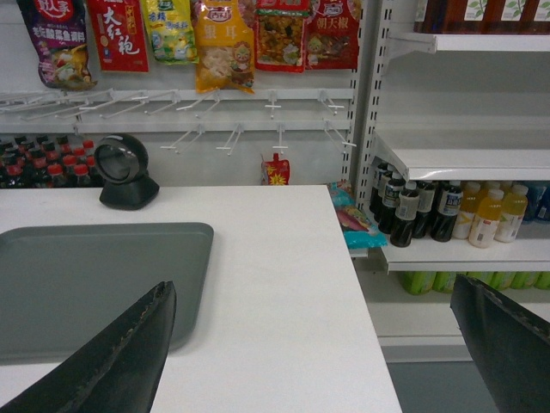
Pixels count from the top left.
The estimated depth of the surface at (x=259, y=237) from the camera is 57.4 centimetres.
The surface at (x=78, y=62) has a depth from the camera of 94.6 centimetres.
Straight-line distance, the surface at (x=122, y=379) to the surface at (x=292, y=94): 107.5 centimetres.
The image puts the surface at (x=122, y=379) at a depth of 7.3 centimetres.
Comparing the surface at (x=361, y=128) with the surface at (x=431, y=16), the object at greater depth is the surface at (x=361, y=128).
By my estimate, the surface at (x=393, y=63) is 105.3 centimetres from the camera.
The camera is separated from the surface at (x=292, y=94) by 106.8 centimetres.
